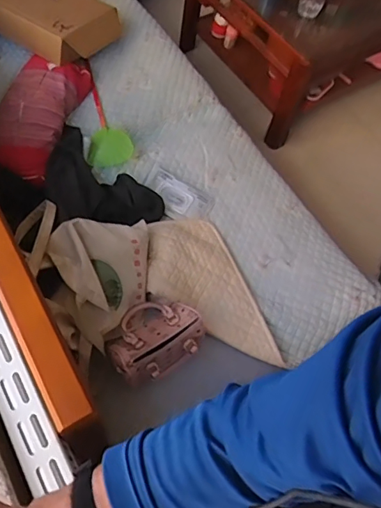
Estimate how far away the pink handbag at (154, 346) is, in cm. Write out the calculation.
Edge pixels: (113, 365), (196, 310)
Real span ≈ 20.5 cm
Span in pixels = √((196 − 113)² + (365 − 310)²) = 100 px
Focal length ≈ 490 px
Depth = focal length × real span / span in pixels = 490 × 20.5 / 100 = 100.5 cm
